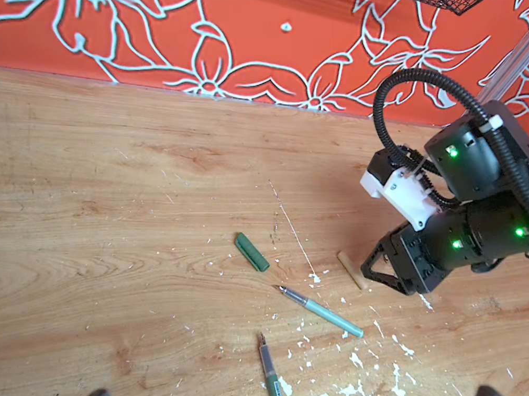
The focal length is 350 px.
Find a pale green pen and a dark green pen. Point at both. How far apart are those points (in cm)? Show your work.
Pale green pen: at (301, 300), depth ≈ 44.1 cm
Dark green pen: at (263, 347), depth ≈ 38.6 cm
Difference in the image plane ≈ 5.7 cm
Depth difference = 44.1 - 38.6 = 5.5 cm
Distance = √(difference in the image plane² + depth difference²) = √(5.7² + 5.5²) = 7.9 cm
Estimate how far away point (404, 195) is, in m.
0.386
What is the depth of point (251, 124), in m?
0.637
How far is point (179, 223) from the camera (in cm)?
45.5
